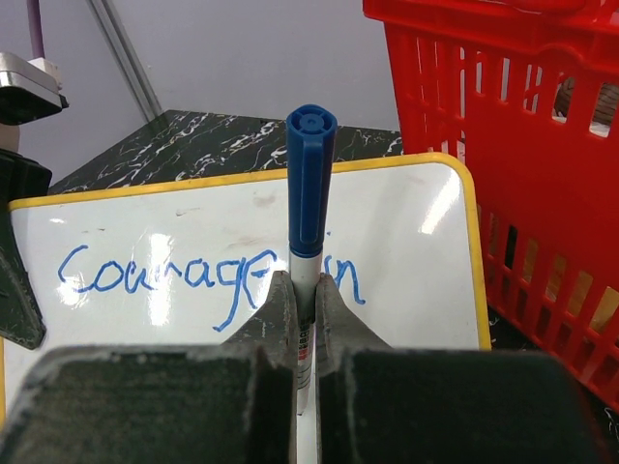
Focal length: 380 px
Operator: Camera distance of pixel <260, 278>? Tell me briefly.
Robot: From where the picture was taken, pixel <260, 278> is about 21.4 cm away.
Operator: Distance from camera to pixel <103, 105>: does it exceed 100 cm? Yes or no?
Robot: No
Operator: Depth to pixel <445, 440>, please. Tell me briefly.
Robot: Looking through the camera, pixel <445, 440> is about 3.0 cm away.
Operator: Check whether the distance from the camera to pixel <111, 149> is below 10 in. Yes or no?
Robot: No
